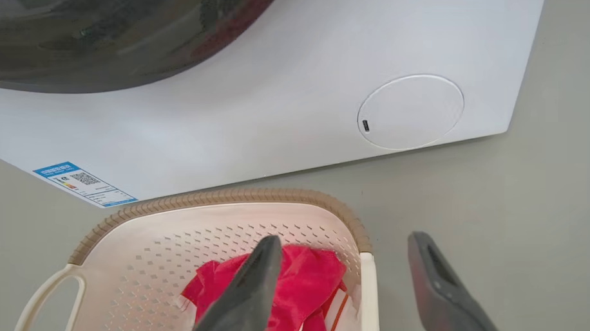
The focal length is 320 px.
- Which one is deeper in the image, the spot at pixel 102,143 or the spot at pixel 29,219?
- The spot at pixel 29,219
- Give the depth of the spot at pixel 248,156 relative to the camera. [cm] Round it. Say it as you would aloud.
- Forty-five centimetres
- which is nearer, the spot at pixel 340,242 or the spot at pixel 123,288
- The spot at pixel 340,242
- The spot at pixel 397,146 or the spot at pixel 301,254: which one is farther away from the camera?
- The spot at pixel 397,146
